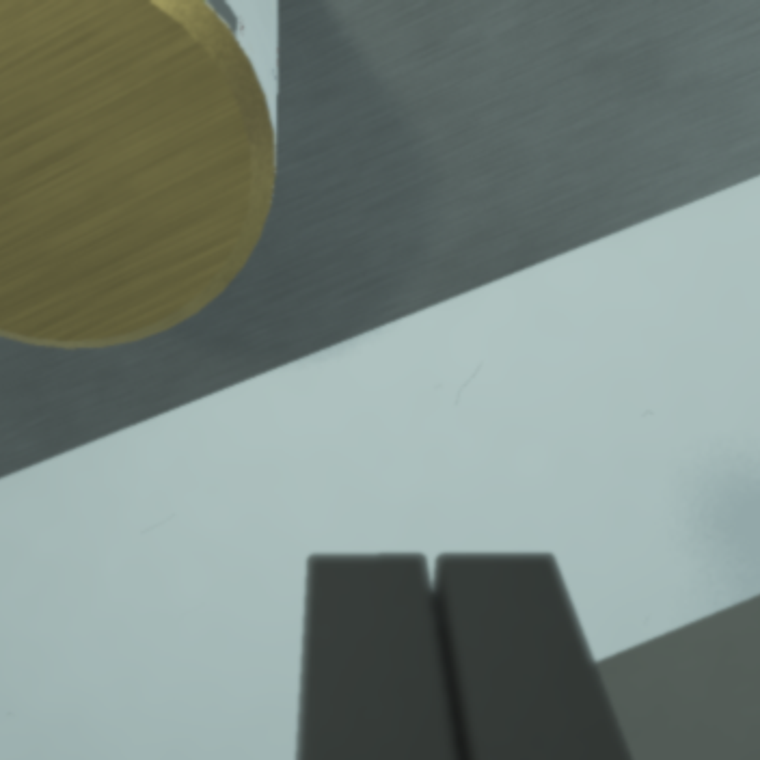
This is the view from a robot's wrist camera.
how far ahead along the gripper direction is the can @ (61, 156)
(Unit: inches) around 4.6 inches
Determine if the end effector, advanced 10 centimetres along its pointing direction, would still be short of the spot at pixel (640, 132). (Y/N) Y
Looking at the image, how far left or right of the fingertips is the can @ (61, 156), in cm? left: 4.6 centimetres
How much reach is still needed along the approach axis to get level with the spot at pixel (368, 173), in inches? around 8.9 inches
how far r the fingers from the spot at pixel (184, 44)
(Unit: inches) around 4.7 inches
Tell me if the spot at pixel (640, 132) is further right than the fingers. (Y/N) Y
